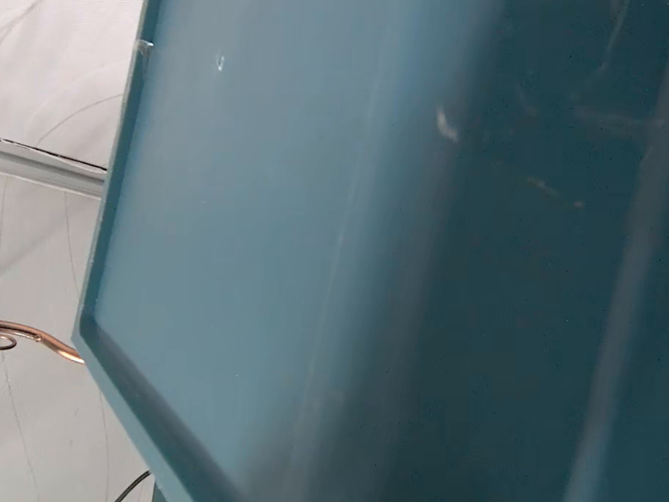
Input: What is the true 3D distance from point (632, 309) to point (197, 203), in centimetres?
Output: 11.0 centimetres
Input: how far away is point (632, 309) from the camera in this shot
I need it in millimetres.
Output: 112 millimetres
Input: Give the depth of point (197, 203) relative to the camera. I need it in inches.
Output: 5.3 inches
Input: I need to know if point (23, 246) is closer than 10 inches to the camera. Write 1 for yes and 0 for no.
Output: 0
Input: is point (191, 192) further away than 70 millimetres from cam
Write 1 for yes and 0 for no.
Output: 1
